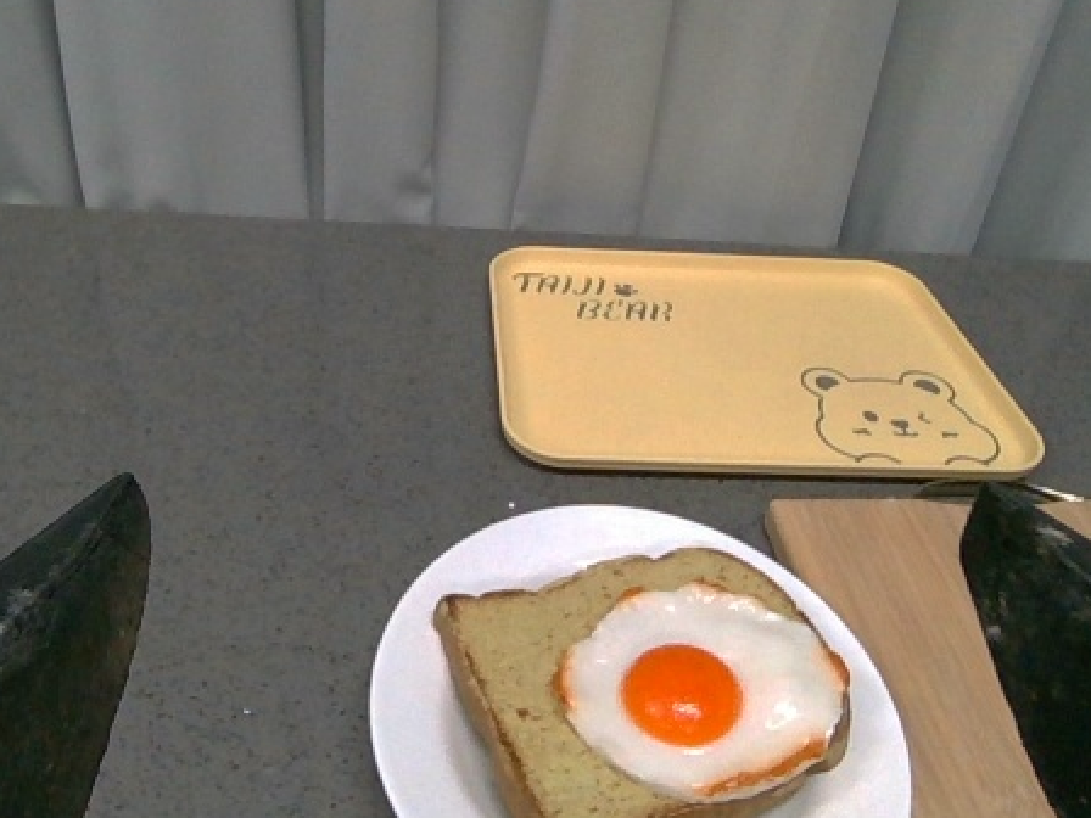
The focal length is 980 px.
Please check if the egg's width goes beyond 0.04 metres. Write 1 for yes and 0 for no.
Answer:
1
